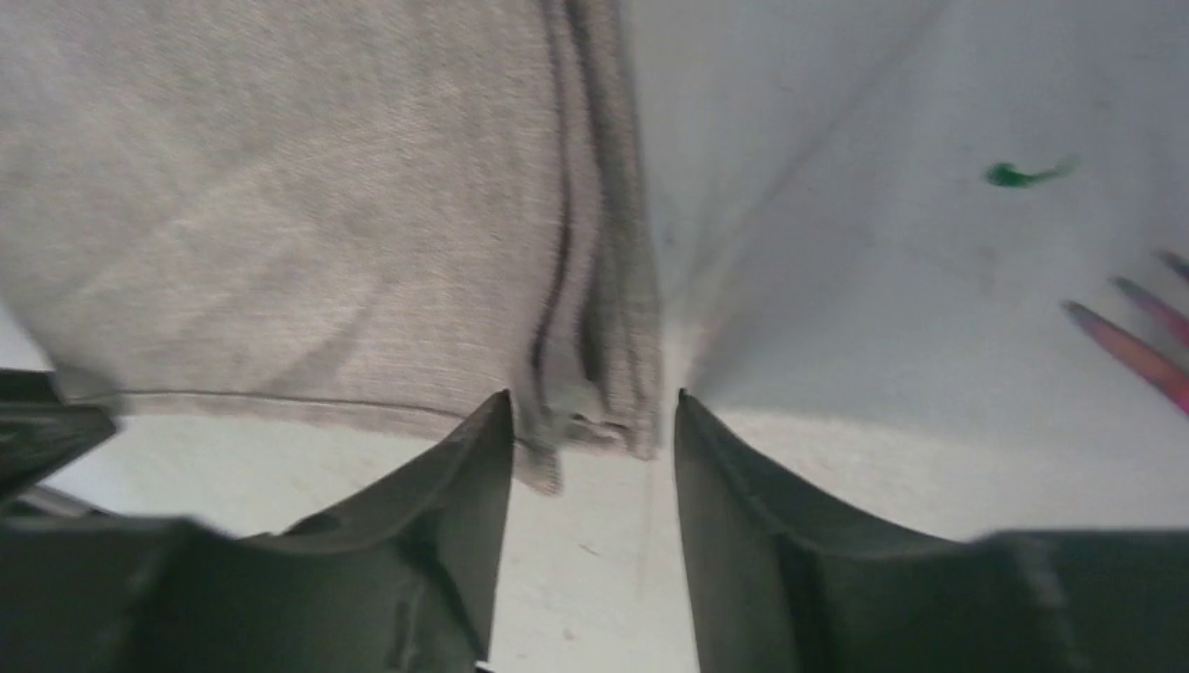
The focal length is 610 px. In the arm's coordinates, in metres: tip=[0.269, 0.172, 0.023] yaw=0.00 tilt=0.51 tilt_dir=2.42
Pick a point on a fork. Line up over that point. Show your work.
Fork: pixel (1157, 370)
Spot straight below the gripper: (608, 382)
Offset right in the image ≈ 0.107 m
Offset up in the image ≈ 0.031 m
Image right, in the arm's axes = (cos(yaw), sin(yaw)) = (cos(0.00), sin(0.00)) = (1.000, 0.000)
Image up, in the arm's axes = (-sin(yaw), cos(yaw)) = (0.000, 1.000)
Move = offset right × image right + offset up × image up = 0.107 × (1.000, 0.000) + 0.031 × (0.000, 1.000) = (0.107, 0.031) m
Target = tip + move = (0.269, 0.172) + (0.107, 0.031) = (0.376, 0.203) m
Length of the move = √(0.107² + 0.031²) = 0.111 m
Lined up before the move (within 0.02 m)? 0.111 ≥ 0.02, so no
